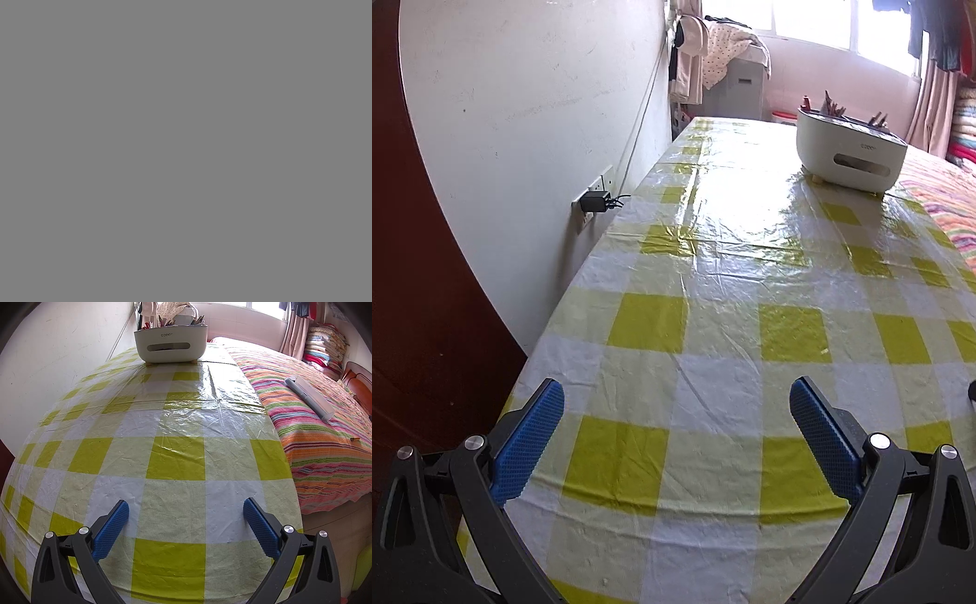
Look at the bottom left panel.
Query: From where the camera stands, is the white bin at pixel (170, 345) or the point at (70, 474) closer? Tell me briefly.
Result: The nearer one is the point at (70, 474).
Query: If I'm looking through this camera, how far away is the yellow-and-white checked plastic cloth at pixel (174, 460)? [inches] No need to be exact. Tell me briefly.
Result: 6 in.
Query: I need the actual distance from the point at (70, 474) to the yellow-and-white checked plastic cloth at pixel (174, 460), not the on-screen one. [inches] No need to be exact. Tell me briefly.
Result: About 5 in apart.
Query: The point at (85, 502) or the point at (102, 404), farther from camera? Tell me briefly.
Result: The point at (102, 404), I'd say.
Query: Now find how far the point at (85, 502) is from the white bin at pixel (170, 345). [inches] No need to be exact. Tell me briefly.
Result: About 15 in.
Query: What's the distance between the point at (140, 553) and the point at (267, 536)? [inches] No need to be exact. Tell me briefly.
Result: Around 4 in, point to point.
